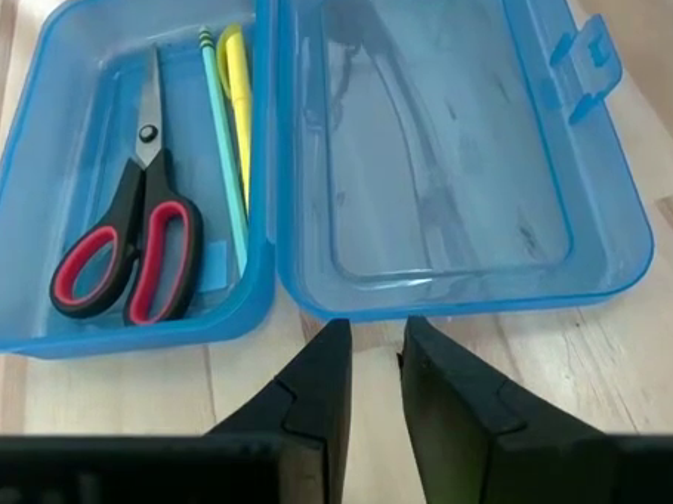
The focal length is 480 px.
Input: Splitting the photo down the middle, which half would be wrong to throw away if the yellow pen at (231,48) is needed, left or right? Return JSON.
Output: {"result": "left"}
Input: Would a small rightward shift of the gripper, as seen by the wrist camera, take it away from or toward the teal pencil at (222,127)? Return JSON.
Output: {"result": "away from"}
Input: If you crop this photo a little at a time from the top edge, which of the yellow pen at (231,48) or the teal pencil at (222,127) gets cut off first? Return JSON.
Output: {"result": "the yellow pen"}
